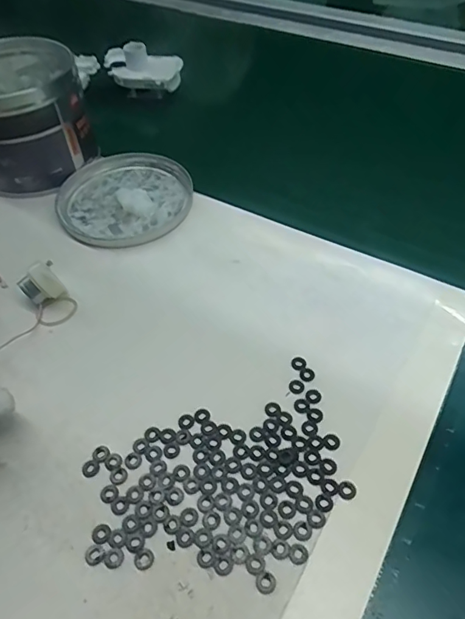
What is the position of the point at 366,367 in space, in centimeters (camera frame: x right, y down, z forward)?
(9.6, 4.2, 34.0)

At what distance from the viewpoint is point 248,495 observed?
28.3cm

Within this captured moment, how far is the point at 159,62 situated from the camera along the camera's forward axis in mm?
622

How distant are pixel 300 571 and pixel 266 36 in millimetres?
809

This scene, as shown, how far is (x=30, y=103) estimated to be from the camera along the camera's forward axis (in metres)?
0.415

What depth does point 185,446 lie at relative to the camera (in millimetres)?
304

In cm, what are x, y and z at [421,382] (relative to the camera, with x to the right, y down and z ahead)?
(13.1, 5.1, 32.9)

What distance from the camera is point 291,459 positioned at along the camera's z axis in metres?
0.296

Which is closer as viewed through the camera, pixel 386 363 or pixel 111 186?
pixel 386 363

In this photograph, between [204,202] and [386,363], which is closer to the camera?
[386,363]

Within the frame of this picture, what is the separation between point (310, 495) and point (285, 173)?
2.792 ft

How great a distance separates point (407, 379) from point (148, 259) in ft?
0.771

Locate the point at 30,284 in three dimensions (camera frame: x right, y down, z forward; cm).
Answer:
(-15.8, -2.0, 37.0)

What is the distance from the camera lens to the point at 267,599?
0.249m

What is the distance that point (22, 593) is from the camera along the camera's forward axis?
254 mm

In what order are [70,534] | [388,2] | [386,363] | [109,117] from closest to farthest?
[70,534], [386,363], [109,117], [388,2]

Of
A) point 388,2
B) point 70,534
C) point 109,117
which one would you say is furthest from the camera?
point 388,2

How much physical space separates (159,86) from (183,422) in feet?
1.476

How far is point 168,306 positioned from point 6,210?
219 mm

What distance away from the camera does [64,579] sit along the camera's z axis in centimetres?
25.8

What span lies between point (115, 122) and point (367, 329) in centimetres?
46.1

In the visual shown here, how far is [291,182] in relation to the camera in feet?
3.387

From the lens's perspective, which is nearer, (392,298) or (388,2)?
(392,298)
